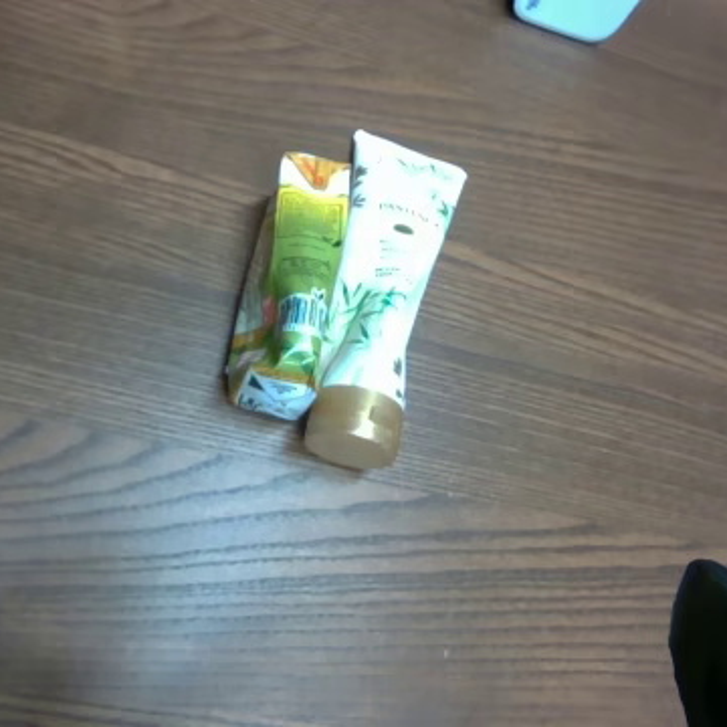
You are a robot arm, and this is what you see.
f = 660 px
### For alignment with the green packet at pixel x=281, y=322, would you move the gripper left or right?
left

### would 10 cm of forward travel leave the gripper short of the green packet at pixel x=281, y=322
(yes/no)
yes

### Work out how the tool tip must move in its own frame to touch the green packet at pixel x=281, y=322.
1.7 cm left, 4.6 cm down and 21.7 cm forward

